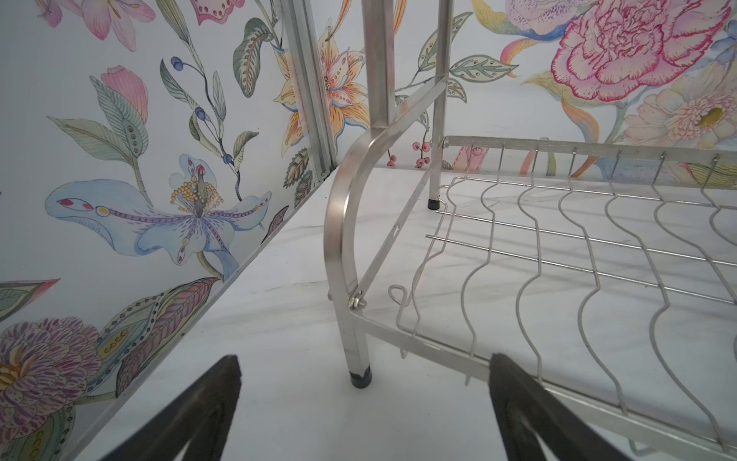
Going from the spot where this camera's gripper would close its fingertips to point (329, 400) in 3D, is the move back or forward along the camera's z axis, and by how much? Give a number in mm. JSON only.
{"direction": "forward", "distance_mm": 92}

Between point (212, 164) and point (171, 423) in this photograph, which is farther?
point (212, 164)

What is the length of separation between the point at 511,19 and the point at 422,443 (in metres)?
0.455

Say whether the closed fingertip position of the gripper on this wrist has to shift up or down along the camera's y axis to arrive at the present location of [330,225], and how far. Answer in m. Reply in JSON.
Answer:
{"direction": "up", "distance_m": 0.051}

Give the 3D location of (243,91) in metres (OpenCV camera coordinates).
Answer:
(-0.165, -0.168, 0.351)

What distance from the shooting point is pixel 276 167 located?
42.8cm

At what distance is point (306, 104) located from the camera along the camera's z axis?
46.4 centimetres

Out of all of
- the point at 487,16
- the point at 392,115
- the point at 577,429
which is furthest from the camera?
the point at 487,16

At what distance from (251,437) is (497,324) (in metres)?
0.200

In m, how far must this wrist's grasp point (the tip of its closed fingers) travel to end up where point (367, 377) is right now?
0.106

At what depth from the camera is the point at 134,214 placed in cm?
25.1

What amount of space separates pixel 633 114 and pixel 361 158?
1.459 feet

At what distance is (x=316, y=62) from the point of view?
440 millimetres

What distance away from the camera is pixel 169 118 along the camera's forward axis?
270mm

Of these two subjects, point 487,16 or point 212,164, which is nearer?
point 212,164

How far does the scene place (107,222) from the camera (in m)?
0.233

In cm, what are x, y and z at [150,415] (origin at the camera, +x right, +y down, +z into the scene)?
(-15.8, 13.2, 19.0)

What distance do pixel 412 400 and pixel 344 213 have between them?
139 mm

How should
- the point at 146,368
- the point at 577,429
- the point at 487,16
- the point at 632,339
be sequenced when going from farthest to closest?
the point at 487,16, the point at 146,368, the point at 632,339, the point at 577,429

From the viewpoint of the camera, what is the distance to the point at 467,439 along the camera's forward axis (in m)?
0.160

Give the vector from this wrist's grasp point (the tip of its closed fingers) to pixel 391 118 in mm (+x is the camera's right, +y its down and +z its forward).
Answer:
(16, -107, 52)

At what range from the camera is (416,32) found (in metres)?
0.385

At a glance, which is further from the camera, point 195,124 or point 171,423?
point 195,124

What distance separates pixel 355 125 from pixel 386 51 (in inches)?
14.87

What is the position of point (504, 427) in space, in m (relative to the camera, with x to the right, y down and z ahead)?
(0.047, 0.064, 0.086)

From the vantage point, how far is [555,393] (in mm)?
113

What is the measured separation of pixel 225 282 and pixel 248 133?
0.648ft
